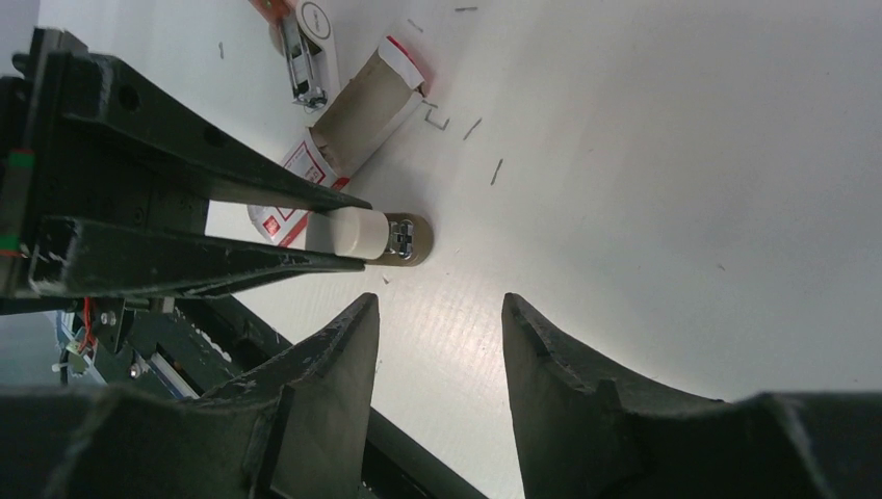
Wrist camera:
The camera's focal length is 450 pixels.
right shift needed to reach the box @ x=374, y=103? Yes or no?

no

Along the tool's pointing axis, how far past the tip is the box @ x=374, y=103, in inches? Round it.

~5in

